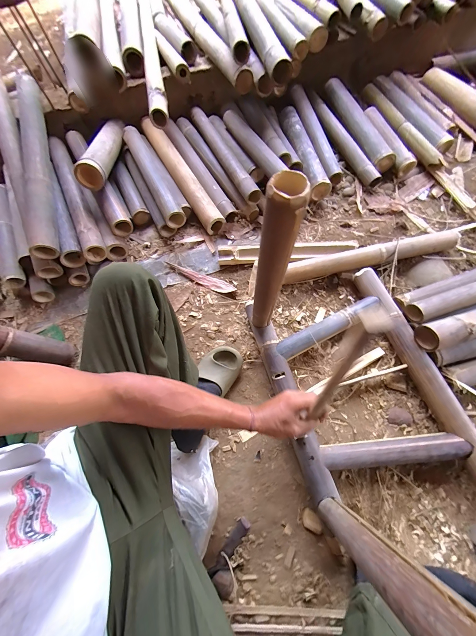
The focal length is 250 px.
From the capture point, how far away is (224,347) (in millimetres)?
695

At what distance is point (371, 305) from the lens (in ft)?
2.29

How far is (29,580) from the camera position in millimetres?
201

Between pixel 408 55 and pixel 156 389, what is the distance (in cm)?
164.0

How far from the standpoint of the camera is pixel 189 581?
1.128 ft

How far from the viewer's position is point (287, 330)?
0.75 metres

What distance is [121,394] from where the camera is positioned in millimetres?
333

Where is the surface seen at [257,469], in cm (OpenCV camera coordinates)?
(4.9, 37.4, 60.7)

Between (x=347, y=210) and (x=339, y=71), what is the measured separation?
2.370ft

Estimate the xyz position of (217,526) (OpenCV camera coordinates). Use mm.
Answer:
(-46, 477, 564)

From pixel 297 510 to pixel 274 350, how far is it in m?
0.37

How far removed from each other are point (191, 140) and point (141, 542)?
1.18m

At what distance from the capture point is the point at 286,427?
417 mm

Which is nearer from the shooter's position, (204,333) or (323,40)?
(204,333)

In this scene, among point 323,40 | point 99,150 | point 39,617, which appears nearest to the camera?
point 39,617

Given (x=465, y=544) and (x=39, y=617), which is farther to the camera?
(x=465, y=544)

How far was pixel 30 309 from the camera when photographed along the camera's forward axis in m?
0.81

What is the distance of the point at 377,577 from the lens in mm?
275

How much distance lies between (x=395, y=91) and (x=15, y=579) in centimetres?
164.8

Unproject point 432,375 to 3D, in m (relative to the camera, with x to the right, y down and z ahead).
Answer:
(0.479, 0.142, 0.605)

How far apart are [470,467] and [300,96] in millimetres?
1352

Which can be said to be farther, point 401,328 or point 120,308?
point 401,328

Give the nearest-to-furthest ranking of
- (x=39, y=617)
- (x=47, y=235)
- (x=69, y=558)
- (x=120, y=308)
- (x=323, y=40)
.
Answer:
(x=39, y=617), (x=69, y=558), (x=120, y=308), (x=47, y=235), (x=323, y=40)
